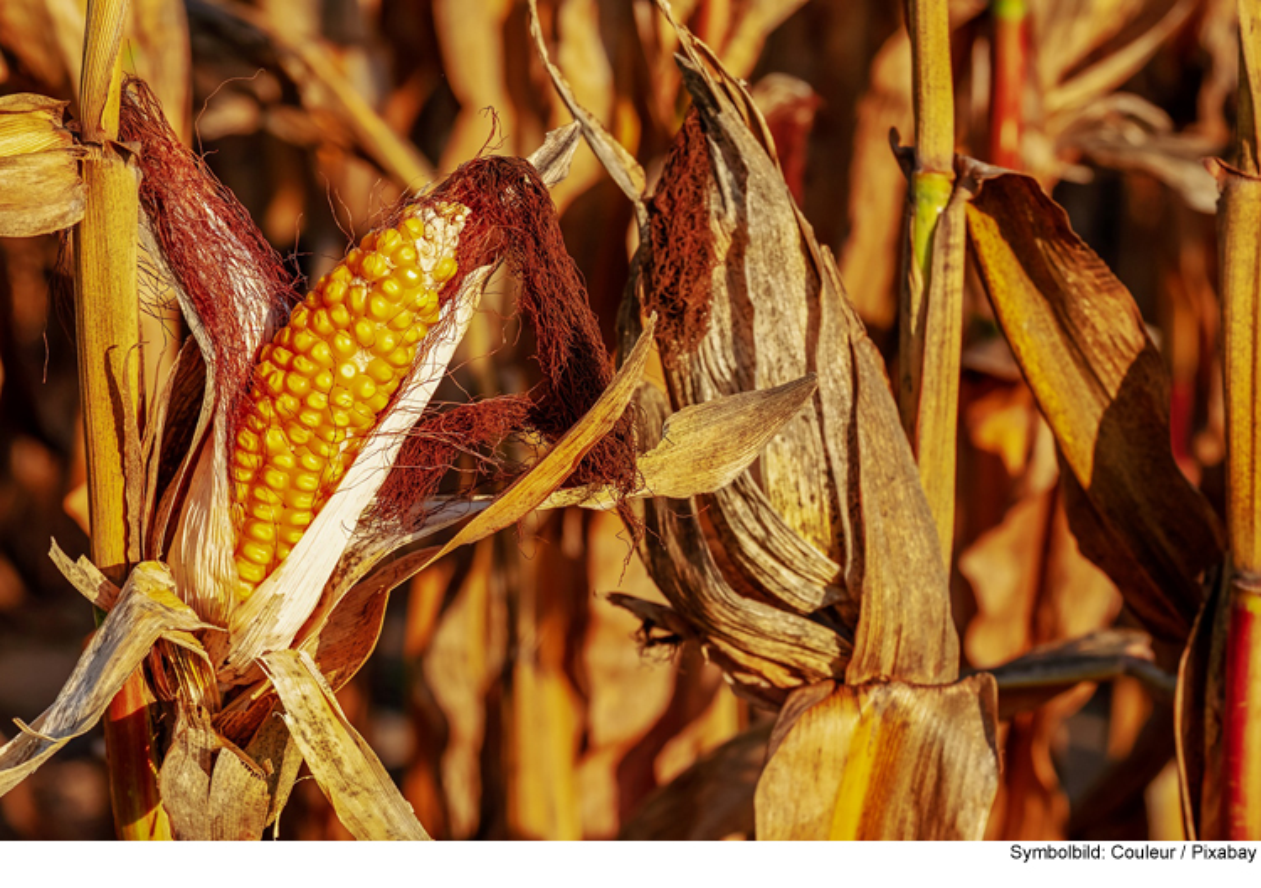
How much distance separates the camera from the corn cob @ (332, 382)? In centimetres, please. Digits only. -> 48.0
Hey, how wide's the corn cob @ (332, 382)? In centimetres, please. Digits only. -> 4.0
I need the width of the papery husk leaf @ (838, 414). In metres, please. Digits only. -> 0.075
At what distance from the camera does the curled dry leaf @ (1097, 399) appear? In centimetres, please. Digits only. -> 61.7
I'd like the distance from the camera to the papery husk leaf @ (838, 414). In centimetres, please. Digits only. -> 57.4
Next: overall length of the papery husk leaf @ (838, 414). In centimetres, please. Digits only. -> 24.9
